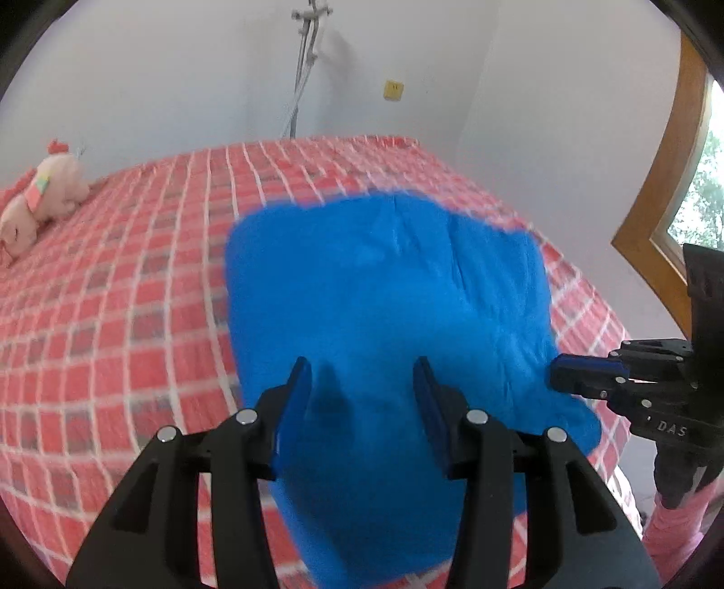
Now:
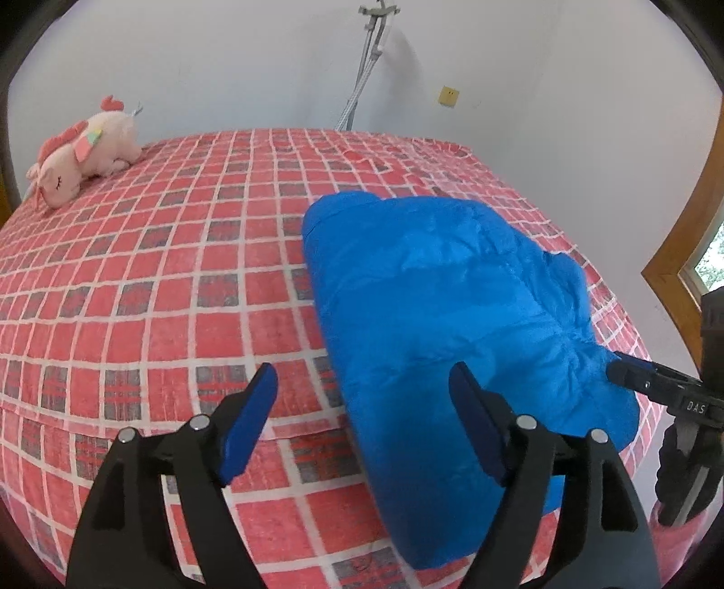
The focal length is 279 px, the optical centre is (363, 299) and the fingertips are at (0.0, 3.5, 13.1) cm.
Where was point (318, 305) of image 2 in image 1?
[234, 330]
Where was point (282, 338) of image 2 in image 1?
[200, 367]
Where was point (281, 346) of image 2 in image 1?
[200, 375]
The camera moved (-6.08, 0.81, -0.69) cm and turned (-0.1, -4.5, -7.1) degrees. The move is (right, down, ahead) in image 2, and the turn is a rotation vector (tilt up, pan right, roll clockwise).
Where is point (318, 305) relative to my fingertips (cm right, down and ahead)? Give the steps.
In image 1: (234, 330)
Lens distortion: too large to triangulate
Depth by eye ~ 21.0 cm
Right of the camera = (x - centre x) * depth / focal length = (318 - 363) * 21.0 / 279 = -3.4 cm
Down from the camera = (y - centre y) * depth / focal length = (305 - 299) * 21.0 / 279 = 0.5 cm
From the fingertips = (right, down, depth) - fingertips = (-3.4, 0.5, 21.0) - (0.0, 3.5, 13.1) = (-3.4, -3.0, 7.9) cm
If I closed now, would that point be between the fingertips? no
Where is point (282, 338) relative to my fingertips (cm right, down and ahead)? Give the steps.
In image 1: (200, 367)
Lens distortion: too large to triangulate
Depth by eye ~ 21.9 cm
Right of the camera ~ -6.7 cm
Down from the camera ~ 3.2 cm
From the fingertips = (right, down, depth) - fingertips = (-6.7, 3.2, 21.9) - (0.0, 3.5, 13.1) = (-6.7, -0.3, 8.8) cm
If I closed now, would that point be between the fingertips? no
